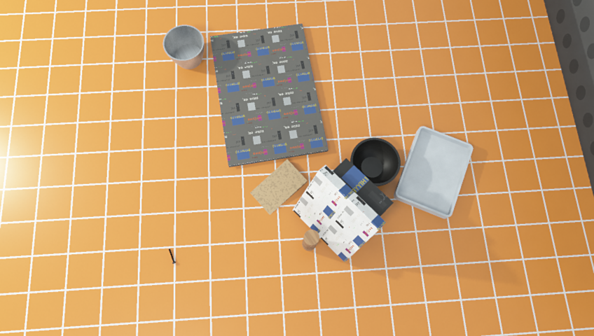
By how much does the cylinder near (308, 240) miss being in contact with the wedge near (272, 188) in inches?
2.6
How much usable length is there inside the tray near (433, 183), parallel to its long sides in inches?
5.0
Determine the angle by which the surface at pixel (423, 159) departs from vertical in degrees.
90
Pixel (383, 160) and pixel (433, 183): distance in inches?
3.5
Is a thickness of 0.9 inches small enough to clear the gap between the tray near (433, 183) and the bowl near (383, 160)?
no
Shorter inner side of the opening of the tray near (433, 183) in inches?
3.5
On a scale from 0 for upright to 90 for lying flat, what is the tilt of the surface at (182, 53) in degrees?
90
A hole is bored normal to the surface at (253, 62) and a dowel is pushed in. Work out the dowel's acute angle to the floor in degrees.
90
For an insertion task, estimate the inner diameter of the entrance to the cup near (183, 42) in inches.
2.5
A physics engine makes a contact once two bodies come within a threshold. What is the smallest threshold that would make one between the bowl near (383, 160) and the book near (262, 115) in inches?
1.7
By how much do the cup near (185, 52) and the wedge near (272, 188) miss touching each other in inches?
9.1
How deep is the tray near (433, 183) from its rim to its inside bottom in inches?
0.5
